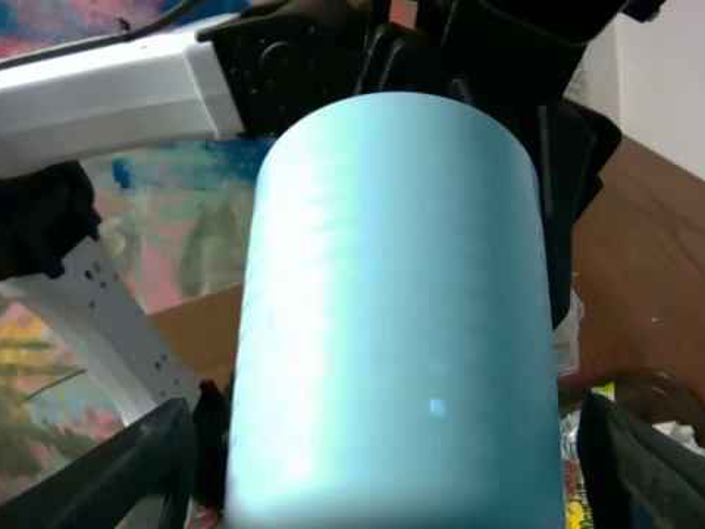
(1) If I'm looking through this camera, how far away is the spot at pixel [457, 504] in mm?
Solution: About 67 mm from the camera.
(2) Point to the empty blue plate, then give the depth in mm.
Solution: This photo doesn't show any empty blue plate.
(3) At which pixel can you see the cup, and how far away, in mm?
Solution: [394, 294], 79 mm
